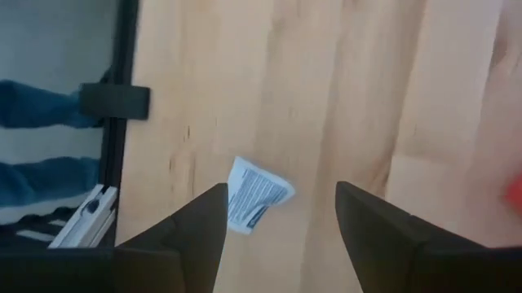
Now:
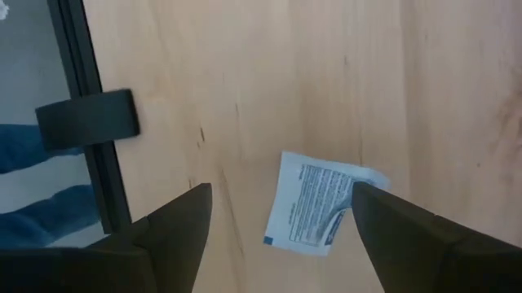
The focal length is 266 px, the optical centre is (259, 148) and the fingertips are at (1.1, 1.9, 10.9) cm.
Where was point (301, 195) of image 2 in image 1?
[240, 189]
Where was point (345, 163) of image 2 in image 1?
[273, 174]
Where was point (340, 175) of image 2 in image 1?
[268, 181]
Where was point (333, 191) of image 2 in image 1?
[260, 190]
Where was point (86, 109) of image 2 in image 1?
[116, 93]
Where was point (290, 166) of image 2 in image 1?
[239, 167]
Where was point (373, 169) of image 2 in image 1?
[289, 183]
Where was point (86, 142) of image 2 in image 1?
[107, 115]
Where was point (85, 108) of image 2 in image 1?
[115, 93]
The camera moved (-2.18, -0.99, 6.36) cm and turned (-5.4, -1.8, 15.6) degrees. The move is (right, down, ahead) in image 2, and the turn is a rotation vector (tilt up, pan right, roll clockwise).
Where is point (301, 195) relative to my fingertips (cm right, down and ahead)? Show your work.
Same point in image 1: (240, 189)
Lens distortion: small
With the camera's turn undone = (240, 189) rotated by (5.4, 1.8, -15.6) degrees = (257, 166)
Parallax in x = 257 − 301 = -44 px
Pixels from centre = 257 − 259 = -2 px
Depth = (focal length × move right − pixels from centre × move ahead) ÷ parallax = (266 × (-2.18) − (-2) × 6.36) ÷ (-44) = (-579.88 − (-12.72)) ÷ (-44) = -567.16 ÷ (-44) = 12.9 cm
Right of the camera = (x − centre x) × depth ÷ focal length = (301 − 259) × 12.9 ÷ 266 = 2.0 cm
Down from the camera = (y − centre y) × depth ÷ focal length = (195 − 148) × 12.9 ÷ 266 = 2.3 cm
Offset = (right, down, depth) − fingertips = (2.0, 2.3, 12.9) − (1.1, 1.9, 10.9) = (0.9, 0.4, 2.0) cm
Would the fingertips close on that exact spot? no
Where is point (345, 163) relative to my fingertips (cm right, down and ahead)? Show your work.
Same point in image 1: (273, 174)
Lens distortion: small
With the camera's turn undone = (273, 174) rotated by (5.4, 1.8, -15.6) degrees = (284, 143)
Parallax in x = 284 − 345 = -61 px
Pixels from centre = 284 − 259 = 25 px
Depth = (focal length × move right − pixels from centre × move ahead) ÷ parallax = (266 × (-2.18) − 25 × 6.36) ÷ (-61) = (-579.88 − 159) ÷ (-61) = -738.88 ÷ (-61) = 12.1 cm
Right of the camera = (x − centre x) × depth ÷ focal length = (345 − 259) × 12.1 ÷ 266 = 3.9 cm
Down from the camera = (y − centre y) × depth ÷ focal length = (163 − 148) × 12.1 ÷ 266 = 0.7 cm
Offset = (right, down, depth) − fingertips = (3.9, 0.7, 12.1) − (1.1, 1.9, 10.9) = (2.8, -1.2, 1.2) cm
Would the fingertips close on that exact spot? no
